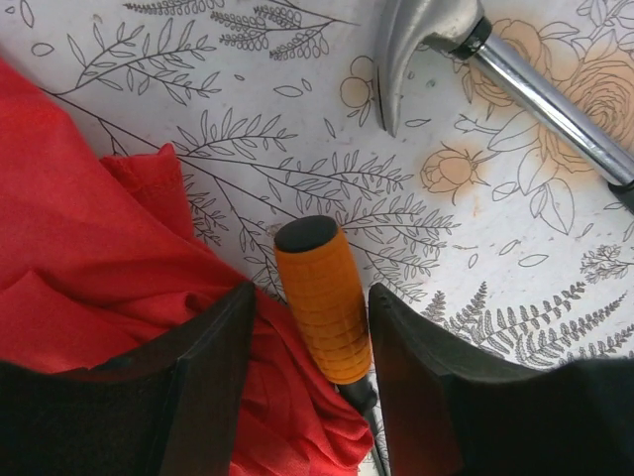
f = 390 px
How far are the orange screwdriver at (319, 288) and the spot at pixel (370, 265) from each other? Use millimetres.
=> Estimated: 33 mm.
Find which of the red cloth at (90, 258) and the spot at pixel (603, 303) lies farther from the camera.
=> Looks like the spot at pixel (603, 303).
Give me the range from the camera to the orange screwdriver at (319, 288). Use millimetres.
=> Around 124 mm.
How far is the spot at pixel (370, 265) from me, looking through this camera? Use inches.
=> It's 5.9 in away.
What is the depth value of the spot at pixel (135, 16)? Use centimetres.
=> Roughly 11.3 cm from the viewpoint.
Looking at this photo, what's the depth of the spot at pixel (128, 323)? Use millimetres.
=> About 119 mm.
